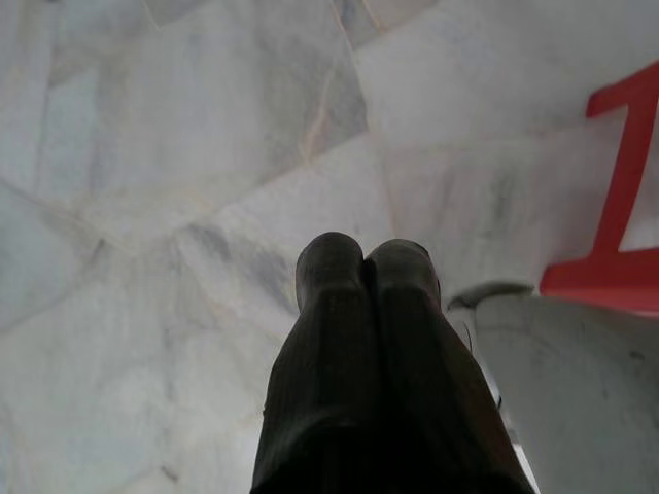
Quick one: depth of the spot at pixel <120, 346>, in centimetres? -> 68.7 centimetres or so.
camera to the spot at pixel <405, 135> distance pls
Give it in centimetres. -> That's 65.4 centimetres.
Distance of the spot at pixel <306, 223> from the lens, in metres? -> 0.664 metres or so.
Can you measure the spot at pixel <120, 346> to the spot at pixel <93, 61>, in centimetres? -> That's roughly 51.0 centimetres.
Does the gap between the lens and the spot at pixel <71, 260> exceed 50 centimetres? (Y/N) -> Y
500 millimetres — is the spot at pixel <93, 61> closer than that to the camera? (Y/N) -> N
